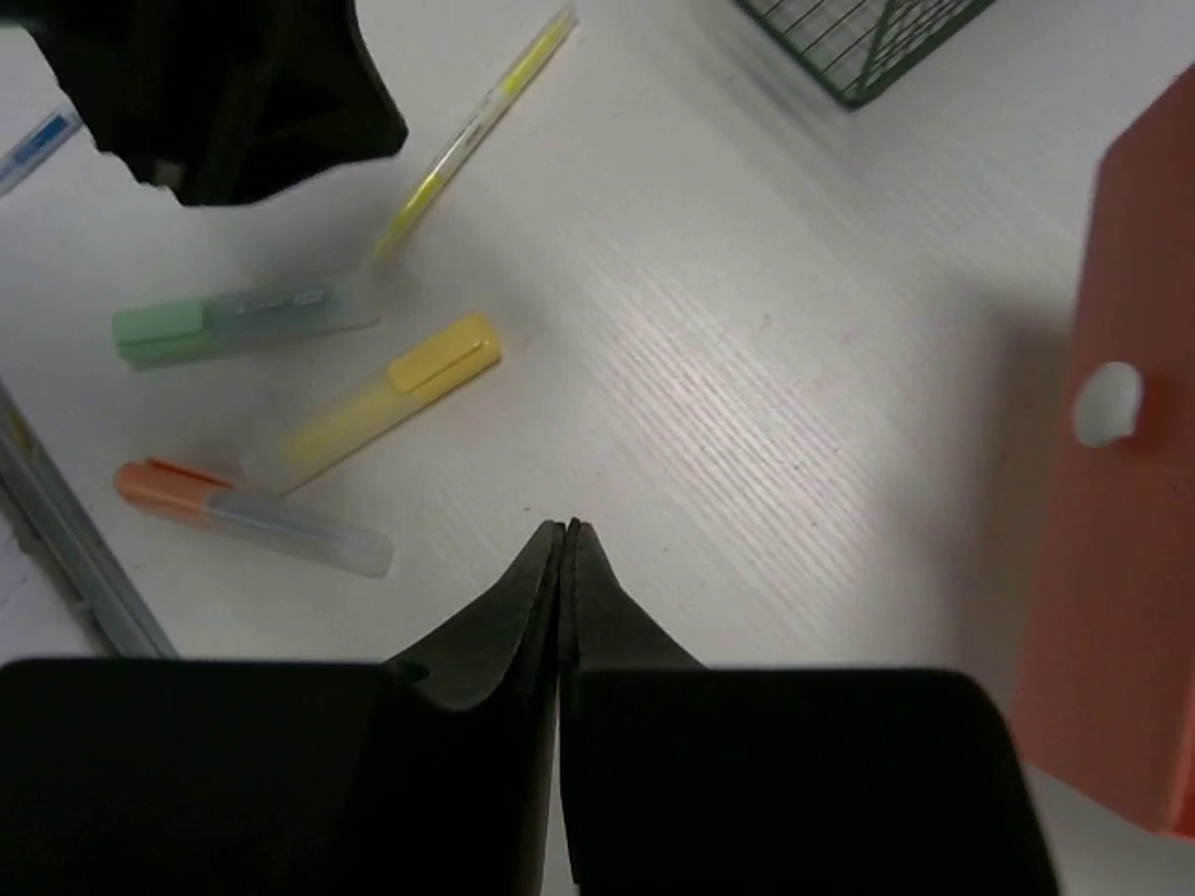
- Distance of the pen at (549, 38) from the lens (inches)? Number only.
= 13.0
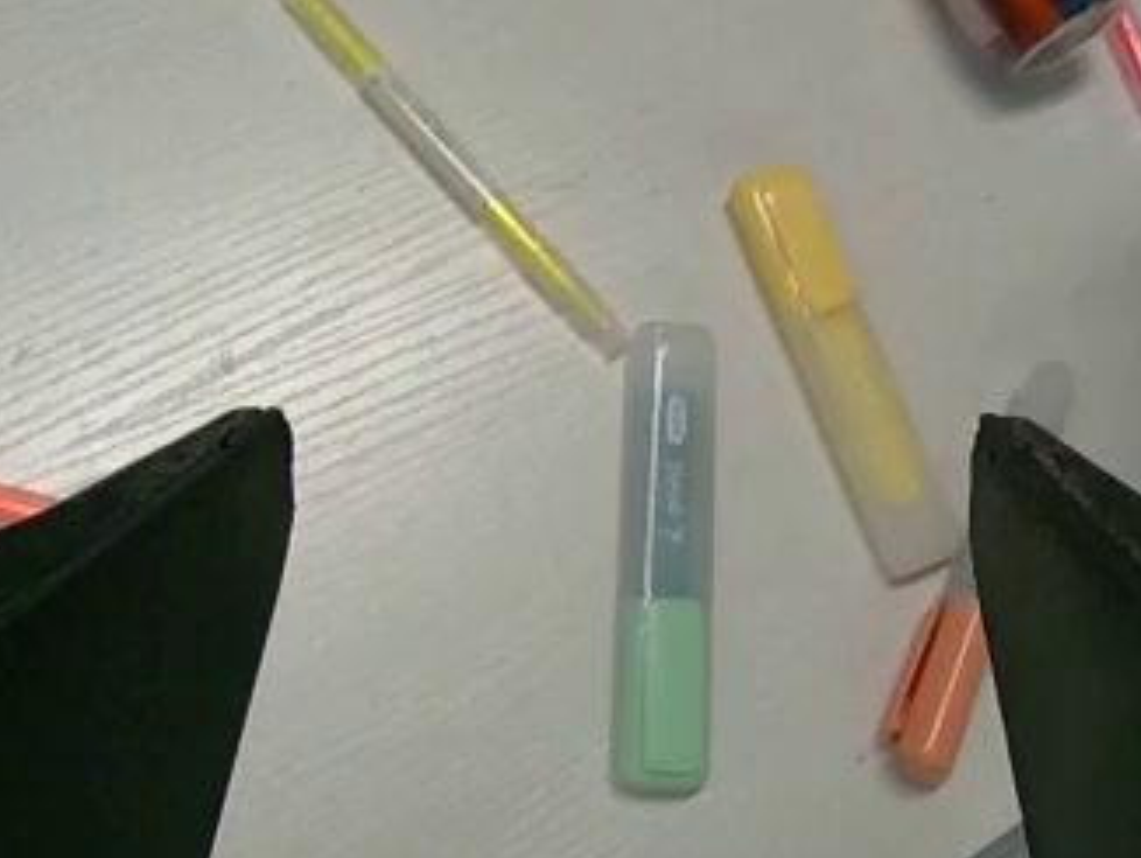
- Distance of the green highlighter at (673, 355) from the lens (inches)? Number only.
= 14.4
